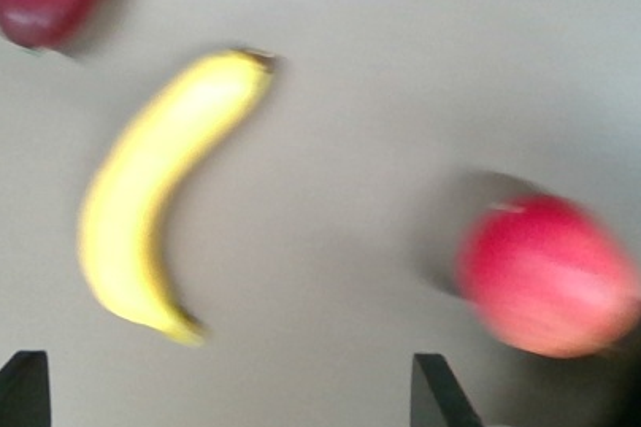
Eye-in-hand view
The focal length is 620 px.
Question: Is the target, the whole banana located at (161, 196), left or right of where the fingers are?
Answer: Left

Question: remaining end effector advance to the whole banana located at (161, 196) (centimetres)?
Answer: ~20.2cm

